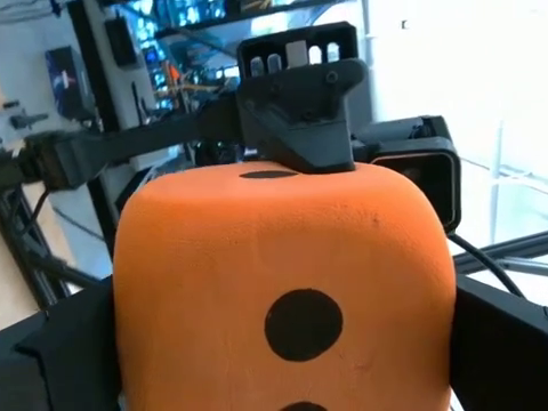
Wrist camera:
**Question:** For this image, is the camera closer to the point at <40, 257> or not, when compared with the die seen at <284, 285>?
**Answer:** nope

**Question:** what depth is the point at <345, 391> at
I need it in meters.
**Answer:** 0.081 m

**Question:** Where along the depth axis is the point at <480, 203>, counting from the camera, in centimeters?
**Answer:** 309.2 cm

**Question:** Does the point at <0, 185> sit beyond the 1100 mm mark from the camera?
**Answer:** nope

